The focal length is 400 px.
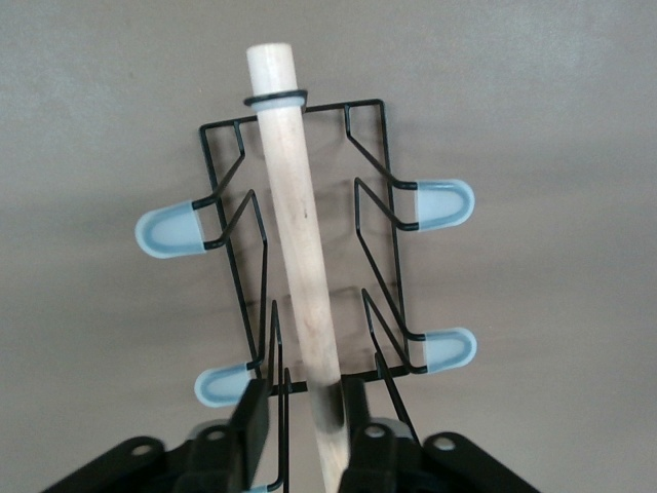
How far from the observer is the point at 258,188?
0.30 m

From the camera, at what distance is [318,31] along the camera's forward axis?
0.27 metres

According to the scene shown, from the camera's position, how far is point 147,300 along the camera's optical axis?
0.32 meters

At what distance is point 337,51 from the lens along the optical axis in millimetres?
273

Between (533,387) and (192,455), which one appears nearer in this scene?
(192,455)

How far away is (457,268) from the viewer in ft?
1.08

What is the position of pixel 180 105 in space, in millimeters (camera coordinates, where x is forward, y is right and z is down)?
(278, -106, -102)

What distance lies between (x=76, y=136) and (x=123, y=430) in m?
0.26

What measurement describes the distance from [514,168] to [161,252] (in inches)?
10.46

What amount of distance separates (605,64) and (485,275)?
178 mm

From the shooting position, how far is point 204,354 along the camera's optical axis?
339 mm

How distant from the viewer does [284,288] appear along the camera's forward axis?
0.33 m

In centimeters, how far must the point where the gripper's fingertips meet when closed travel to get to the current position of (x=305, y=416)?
22.1

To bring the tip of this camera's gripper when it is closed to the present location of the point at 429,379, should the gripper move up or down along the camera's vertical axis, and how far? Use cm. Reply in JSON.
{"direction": "down", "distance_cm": 5.5}

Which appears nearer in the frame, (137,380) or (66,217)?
(66,217)

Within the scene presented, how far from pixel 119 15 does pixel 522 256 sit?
1.130ft

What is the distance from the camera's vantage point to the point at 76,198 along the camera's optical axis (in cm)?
29.3

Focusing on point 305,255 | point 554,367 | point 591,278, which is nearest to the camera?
point 305,255

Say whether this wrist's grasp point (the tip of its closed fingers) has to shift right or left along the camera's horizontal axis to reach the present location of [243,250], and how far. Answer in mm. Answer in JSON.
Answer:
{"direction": "left", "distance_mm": 59}

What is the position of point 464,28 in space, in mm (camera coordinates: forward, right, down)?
(273, 92, -154)

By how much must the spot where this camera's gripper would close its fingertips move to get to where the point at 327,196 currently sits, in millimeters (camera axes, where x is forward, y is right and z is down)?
(140, 7, -104)

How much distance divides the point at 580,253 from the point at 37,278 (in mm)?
441

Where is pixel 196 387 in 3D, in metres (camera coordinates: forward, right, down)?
(0.170, -0.058, 0.059)

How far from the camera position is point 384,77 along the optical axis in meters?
0.28

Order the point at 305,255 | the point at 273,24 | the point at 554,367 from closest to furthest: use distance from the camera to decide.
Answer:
the point at 305,255 < the point at 273,24 < the point at 554,367

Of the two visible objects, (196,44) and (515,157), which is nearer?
(196,44)

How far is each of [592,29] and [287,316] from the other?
311mm
